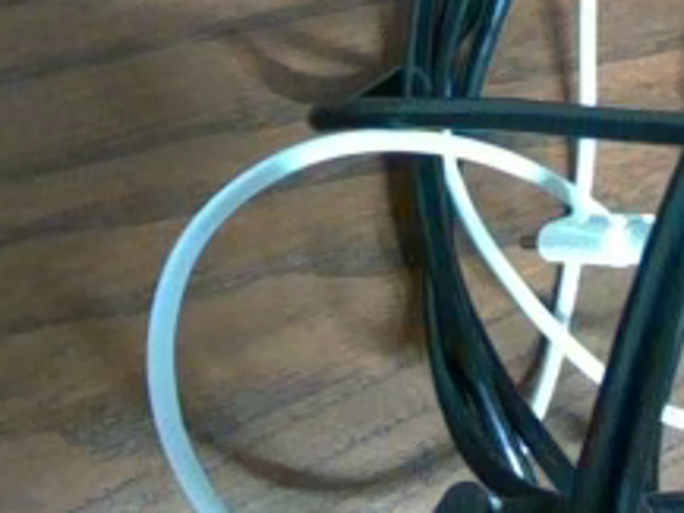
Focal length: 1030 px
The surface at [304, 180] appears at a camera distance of 18 centimetres.
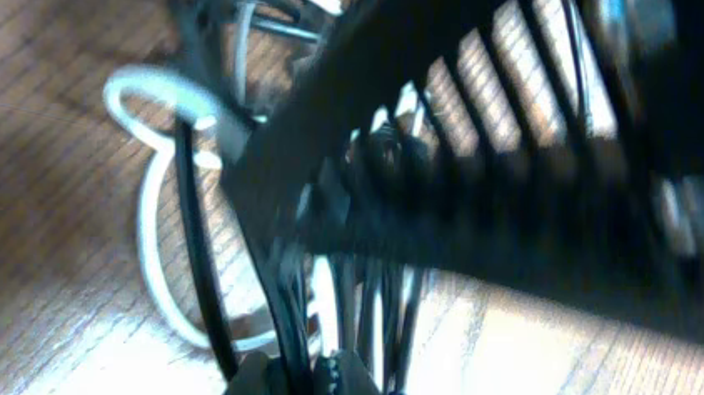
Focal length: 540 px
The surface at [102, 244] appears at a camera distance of 14 centimetres.
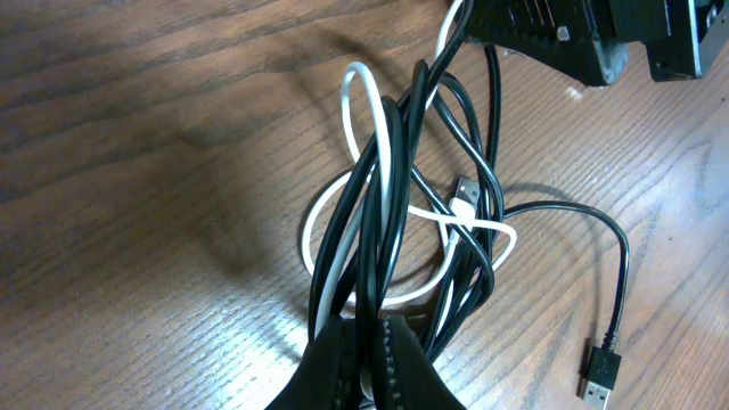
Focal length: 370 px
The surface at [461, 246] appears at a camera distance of 18 centimetres.
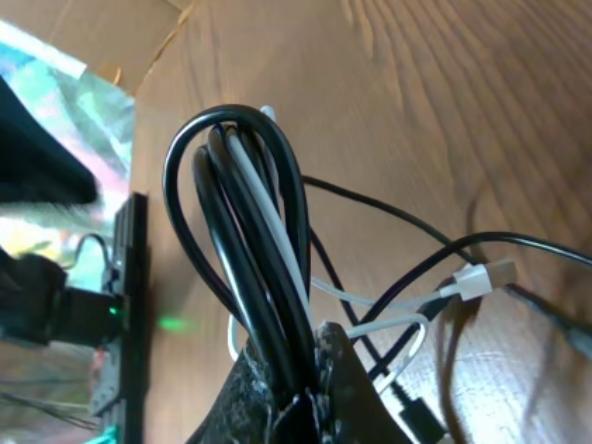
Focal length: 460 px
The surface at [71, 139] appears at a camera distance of 100 centimetres.
